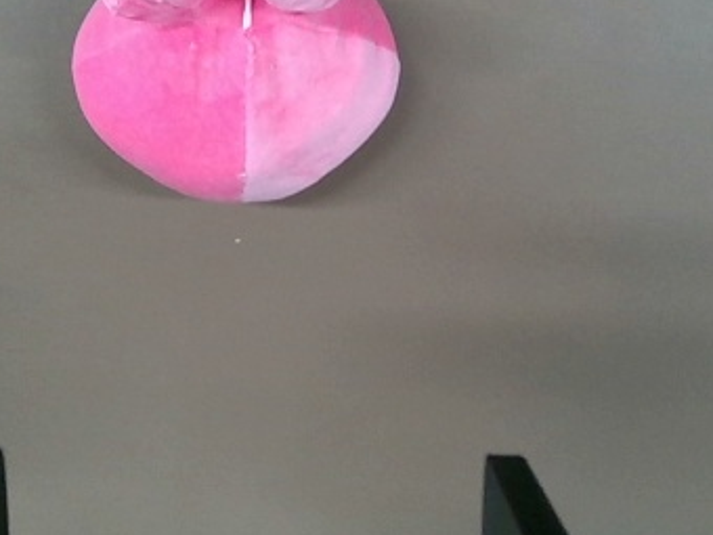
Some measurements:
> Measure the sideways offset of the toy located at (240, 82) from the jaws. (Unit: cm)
2.1 cm to the left
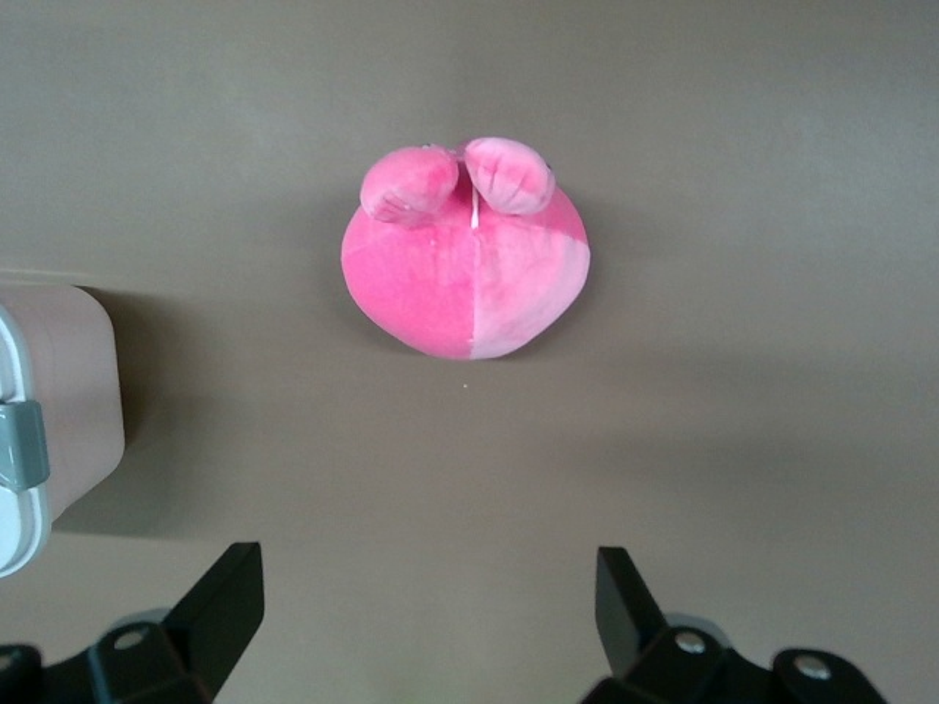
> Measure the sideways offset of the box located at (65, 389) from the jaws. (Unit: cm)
31.3 cm to the left
